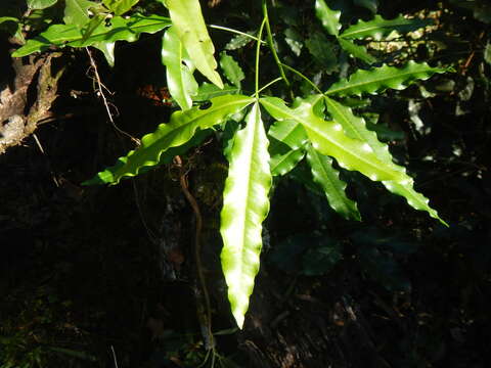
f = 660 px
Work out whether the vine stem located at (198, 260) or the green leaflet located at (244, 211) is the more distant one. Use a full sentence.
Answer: Seen from the camera, of the vine stem located at (198, 260) and the green leaflet located at (244, 211) the further one is the vine stem.
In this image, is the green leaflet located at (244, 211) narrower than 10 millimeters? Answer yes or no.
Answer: No.
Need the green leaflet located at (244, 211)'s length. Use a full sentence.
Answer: The longest side of the green leaflet located at (244, 211) is approximately 99 millimeters.
